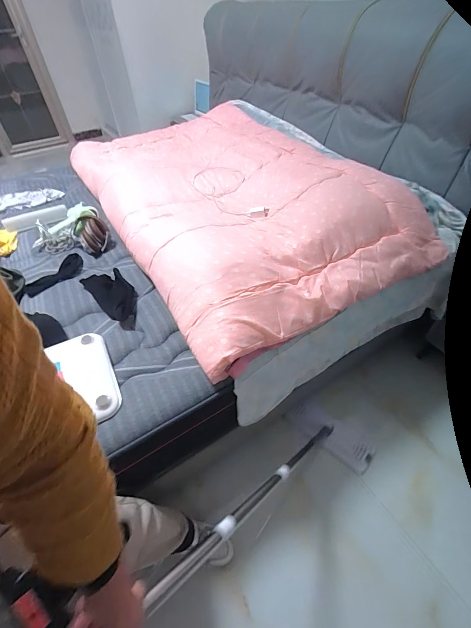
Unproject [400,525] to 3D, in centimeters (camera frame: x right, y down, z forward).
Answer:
(53.4, 68.5, 97.9)

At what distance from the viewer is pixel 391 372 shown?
125.6 cm

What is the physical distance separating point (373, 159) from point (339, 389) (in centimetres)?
91.4

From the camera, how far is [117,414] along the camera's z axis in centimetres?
66.9

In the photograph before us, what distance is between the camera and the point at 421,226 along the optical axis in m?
0.906

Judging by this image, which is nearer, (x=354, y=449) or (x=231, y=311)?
(x=231, y=311)

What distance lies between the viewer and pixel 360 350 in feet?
4.280

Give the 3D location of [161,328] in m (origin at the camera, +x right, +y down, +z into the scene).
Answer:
(-0.206, 0.040, 0.844)

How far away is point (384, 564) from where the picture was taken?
929 millimetres

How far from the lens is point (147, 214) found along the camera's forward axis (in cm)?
105.2

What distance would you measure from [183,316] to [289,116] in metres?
1.147

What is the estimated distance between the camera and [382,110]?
1042 mm

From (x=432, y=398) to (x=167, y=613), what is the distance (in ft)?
3.754

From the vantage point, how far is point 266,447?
1.079 m

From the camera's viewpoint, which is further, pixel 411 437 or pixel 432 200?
pixel 411 437

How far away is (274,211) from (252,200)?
0.493 feet

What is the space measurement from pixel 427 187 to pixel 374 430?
891mm

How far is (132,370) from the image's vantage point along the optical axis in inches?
29.39

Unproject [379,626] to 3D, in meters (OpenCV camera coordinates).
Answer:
(0.393, 0.856, 0.827)

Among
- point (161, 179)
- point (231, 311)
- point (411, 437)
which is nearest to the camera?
point (231, 311)

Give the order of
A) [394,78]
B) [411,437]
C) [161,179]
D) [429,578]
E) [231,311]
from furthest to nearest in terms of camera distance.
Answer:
1. [161,179]
2. [411,437]
3. [394,78]
4. [429,578]
5. [231,311]

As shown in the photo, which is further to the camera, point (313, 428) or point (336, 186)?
point (313, 428)

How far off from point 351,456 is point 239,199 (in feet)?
3.214
